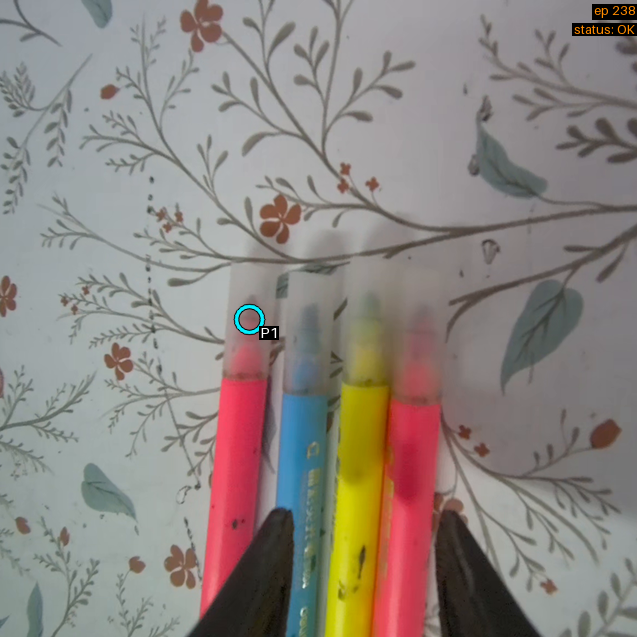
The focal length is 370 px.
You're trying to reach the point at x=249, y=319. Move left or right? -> Left.
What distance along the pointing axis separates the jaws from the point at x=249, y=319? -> 4.8 centimetres.
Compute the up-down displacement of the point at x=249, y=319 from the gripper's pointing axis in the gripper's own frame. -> Up 3.3 centimetres.
